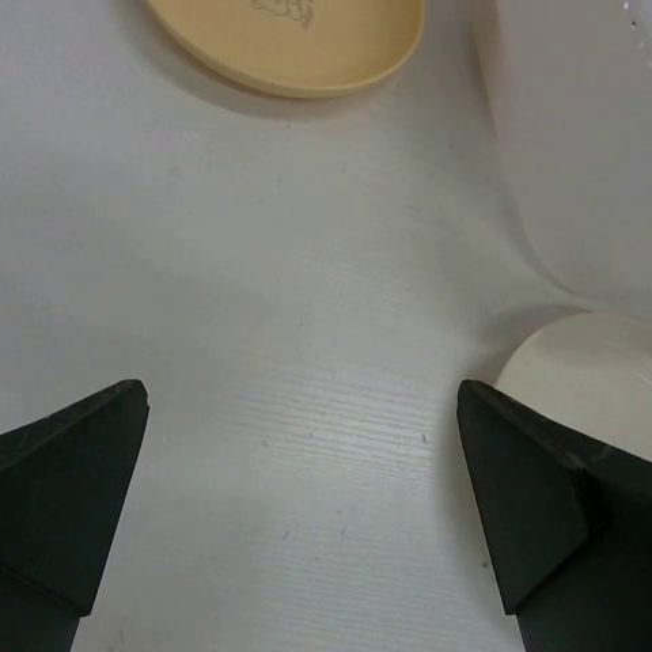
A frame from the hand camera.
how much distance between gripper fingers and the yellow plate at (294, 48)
11.5 inches from the fingertips.
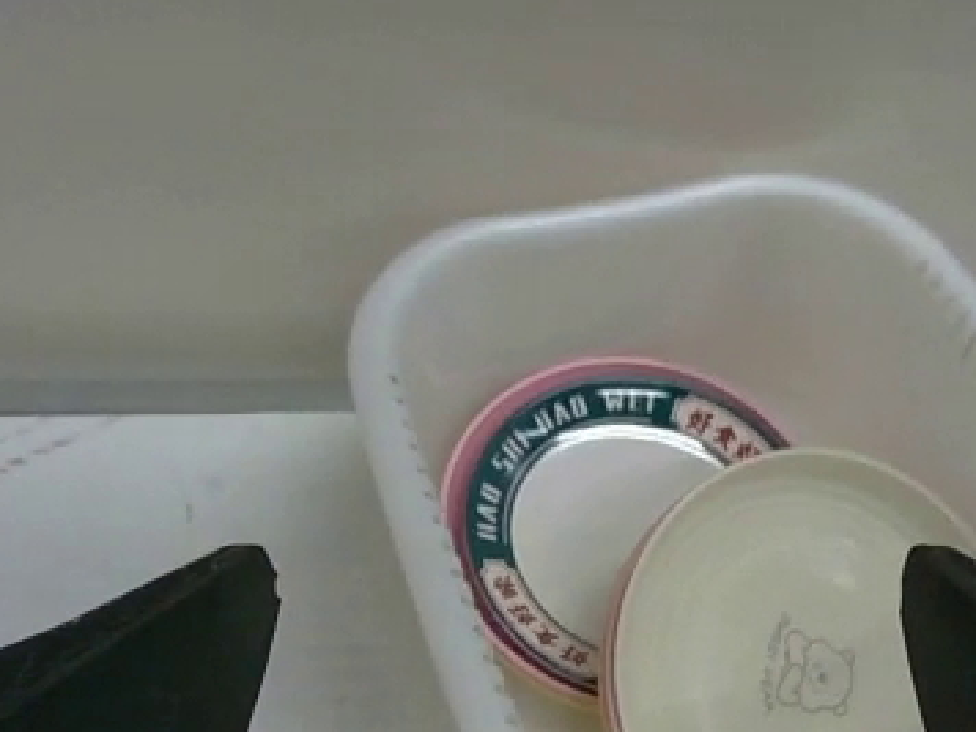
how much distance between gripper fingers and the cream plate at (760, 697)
13.3 inches from the fingertips.
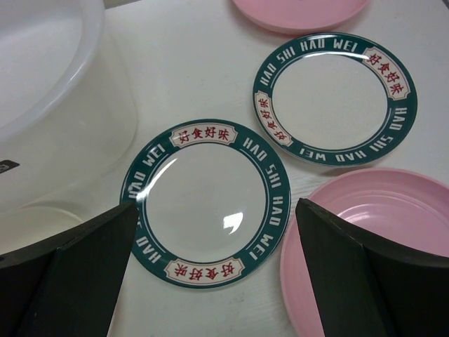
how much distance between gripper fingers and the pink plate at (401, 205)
9.0 inches from the fingertips.
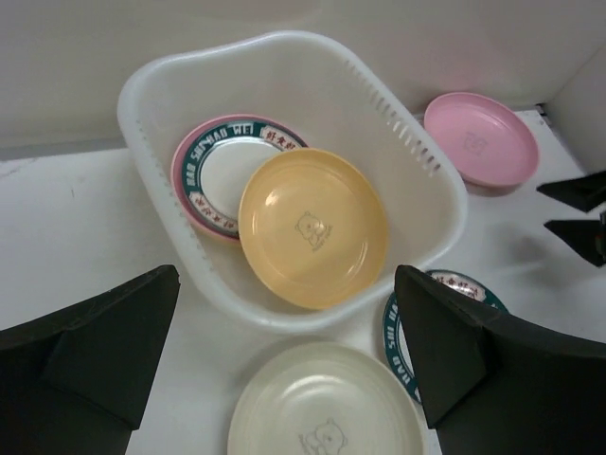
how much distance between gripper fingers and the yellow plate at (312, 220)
12.3 inches from the fingertips.
